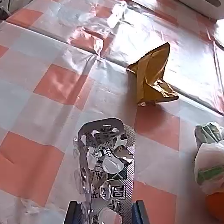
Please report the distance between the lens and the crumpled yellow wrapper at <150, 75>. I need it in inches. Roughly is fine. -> Roughly 12in
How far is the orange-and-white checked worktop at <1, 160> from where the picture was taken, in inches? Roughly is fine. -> Roughly 8in
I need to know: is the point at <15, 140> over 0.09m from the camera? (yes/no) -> Yes
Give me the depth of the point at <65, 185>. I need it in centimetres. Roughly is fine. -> Roughly 21cm
